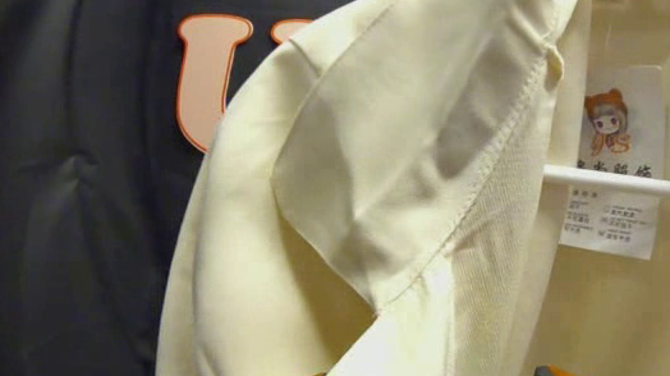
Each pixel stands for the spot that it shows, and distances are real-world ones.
point [555, 251] to point [412, 180] straight line - 73 mm.
nearest to cam (point [225, 252]|point [554, 40]) - Point [554, 40].
depth order point [145, 207] vs point [555, 251] - farther - Point [145, 207].
farther from viewpoint point [412, 180] vs point [198, 13] - Point [198, 13].
direct distance point [225, 252]–point [554, 40] - 165 mm.
